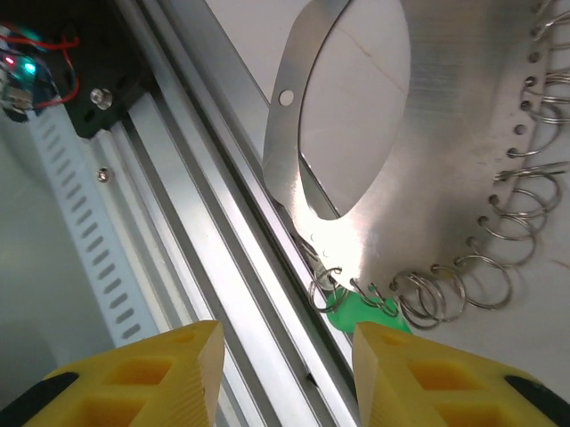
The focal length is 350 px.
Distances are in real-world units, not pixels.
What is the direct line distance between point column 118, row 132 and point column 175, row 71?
5.7 cm

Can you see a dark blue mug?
No

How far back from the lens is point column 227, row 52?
20.5 cm

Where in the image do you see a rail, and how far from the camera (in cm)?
column 206, row 222, 20.6 cm

